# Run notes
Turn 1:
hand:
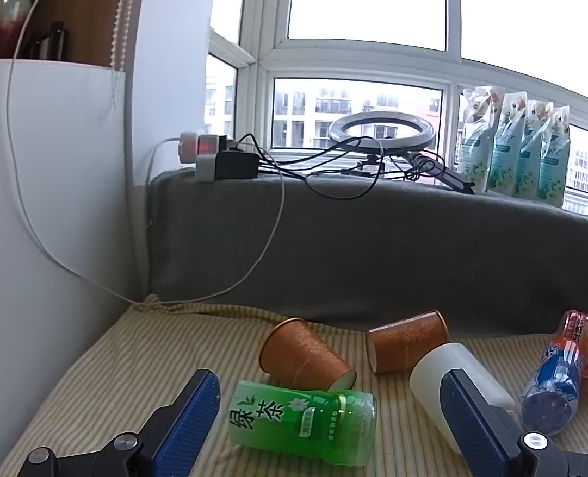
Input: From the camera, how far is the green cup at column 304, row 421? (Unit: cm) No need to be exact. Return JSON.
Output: {"answer_cm": 23}
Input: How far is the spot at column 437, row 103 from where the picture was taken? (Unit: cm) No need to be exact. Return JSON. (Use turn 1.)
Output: {"answer_cm": 111}
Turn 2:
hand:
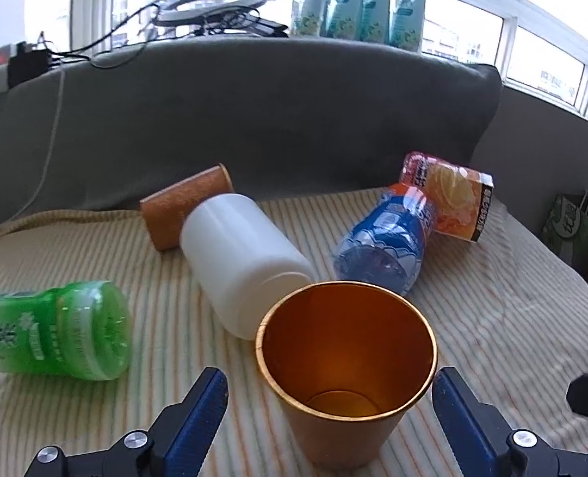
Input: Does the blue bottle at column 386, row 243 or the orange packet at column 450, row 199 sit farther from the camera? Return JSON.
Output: {"answer": "orange packet"}
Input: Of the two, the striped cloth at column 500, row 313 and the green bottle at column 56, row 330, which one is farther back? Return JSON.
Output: {"answer": "striped cloth"}
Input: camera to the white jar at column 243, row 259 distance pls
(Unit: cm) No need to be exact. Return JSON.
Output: {"answer_cm": 20}
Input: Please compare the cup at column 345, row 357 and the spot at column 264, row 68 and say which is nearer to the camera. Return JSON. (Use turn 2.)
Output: {"answer": "cup at column 345, row 357"}
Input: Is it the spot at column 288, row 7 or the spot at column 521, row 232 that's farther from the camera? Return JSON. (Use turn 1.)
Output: {"answer": "spot at column 288, row 7"}
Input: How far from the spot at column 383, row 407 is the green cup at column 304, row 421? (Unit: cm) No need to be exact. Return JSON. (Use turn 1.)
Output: {"answer_cm": 12}
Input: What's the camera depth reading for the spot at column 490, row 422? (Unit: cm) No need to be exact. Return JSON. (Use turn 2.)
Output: {"answer_cm": 7}
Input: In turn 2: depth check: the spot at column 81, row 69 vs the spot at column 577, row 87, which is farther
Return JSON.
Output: {"answer": "spot at column 577, row 87"}
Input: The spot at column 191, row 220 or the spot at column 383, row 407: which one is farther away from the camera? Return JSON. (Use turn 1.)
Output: {"answer": "spot at column 191, row 220"}
